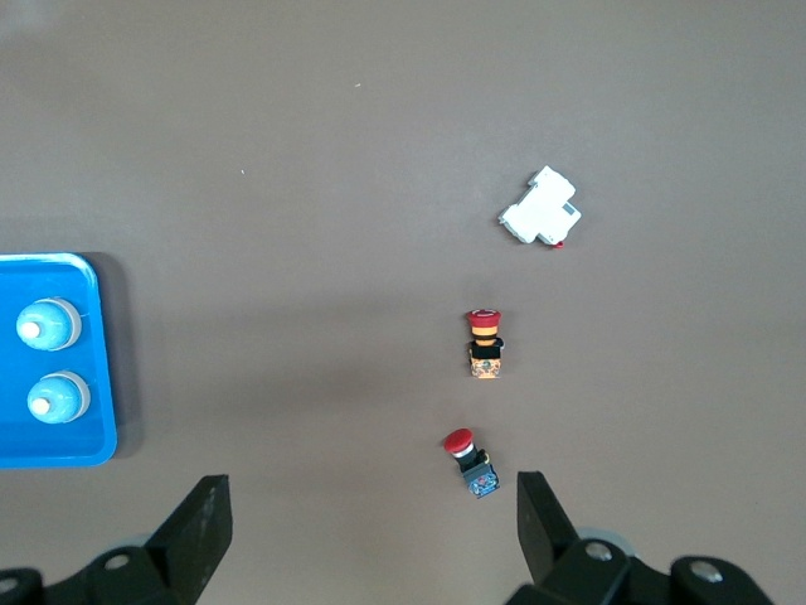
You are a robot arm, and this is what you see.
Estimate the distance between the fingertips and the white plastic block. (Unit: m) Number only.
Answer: 0.436
